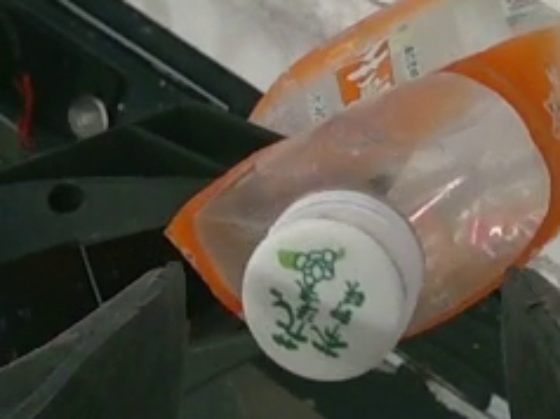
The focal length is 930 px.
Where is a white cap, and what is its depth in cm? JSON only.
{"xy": [330, 290], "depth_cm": 15.7}
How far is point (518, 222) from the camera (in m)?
0.204
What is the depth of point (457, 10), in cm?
27.9
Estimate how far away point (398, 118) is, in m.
0.202
